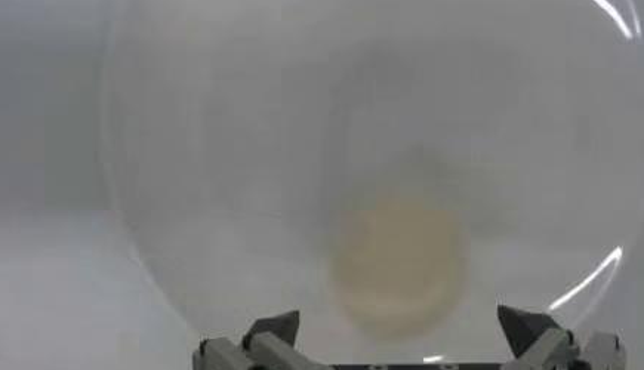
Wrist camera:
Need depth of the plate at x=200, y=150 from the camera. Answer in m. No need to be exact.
It's 0.27 meters away.
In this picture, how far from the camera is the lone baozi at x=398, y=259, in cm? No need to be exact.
Around 29 centimeters.
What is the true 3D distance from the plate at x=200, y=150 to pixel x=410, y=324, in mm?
Somewhere around 157 millimeters.
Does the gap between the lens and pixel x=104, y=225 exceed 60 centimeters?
no
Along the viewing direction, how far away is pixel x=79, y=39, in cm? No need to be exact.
About 27 centimeters.
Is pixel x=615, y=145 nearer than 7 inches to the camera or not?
no
